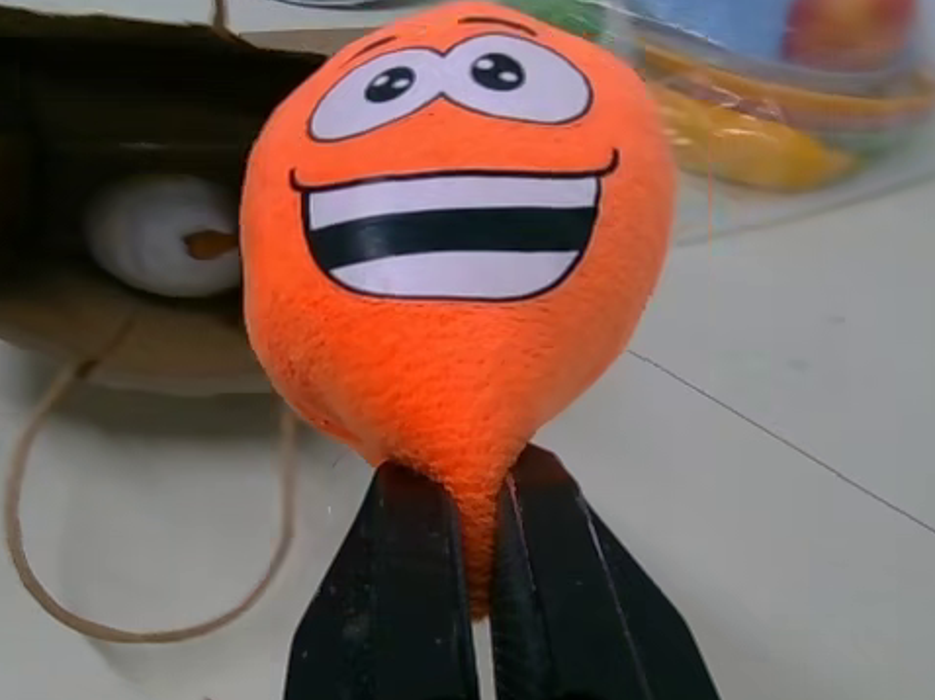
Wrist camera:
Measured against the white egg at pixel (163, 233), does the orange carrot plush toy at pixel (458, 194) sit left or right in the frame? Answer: Right.
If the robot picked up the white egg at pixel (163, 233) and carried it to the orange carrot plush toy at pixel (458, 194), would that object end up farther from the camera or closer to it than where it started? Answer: Closer.
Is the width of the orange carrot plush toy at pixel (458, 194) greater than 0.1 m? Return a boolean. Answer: False
